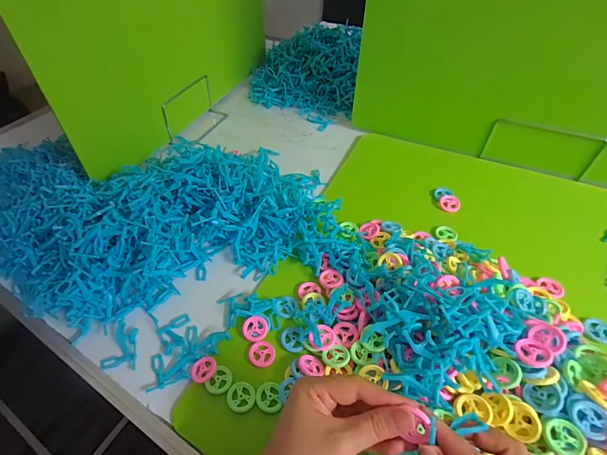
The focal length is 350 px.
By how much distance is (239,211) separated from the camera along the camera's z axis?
49.1cm

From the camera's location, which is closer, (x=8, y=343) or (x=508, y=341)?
(x=508, y=341)

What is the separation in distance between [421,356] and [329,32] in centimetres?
67.4

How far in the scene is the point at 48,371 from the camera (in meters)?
0.822

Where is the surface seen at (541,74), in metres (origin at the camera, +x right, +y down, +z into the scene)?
(0.428, -0.279, 0.687)

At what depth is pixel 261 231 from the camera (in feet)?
1.633

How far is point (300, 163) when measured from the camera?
0.623 metres

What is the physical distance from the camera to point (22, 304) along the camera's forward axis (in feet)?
1.318

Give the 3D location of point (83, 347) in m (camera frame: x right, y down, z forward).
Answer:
(-0.255, 0.139, 0.375)

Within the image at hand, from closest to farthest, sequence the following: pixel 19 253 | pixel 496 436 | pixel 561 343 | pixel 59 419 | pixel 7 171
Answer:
pixel 496 436 < pixel 561 343 < pixel 19 253 < pixel 7 171 < pixel 59 419

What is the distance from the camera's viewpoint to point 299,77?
2.472 feet

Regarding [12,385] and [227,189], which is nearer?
[227,189]

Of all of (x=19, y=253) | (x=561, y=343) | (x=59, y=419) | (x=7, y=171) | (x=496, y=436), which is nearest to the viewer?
(x=496, y=436)

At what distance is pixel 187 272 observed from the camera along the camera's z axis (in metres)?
0.459

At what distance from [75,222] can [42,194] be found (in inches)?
4.59

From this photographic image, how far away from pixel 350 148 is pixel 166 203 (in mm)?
345

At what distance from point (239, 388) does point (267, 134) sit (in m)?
0.490

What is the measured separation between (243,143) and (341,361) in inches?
17.90

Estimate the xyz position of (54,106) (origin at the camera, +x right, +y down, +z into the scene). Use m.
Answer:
(-0.341, -0.166, 0.438)

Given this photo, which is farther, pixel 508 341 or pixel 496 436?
pixel 508 341

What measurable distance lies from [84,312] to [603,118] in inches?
33.72

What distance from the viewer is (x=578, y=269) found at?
0.508 m

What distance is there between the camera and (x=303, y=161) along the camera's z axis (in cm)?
62.6
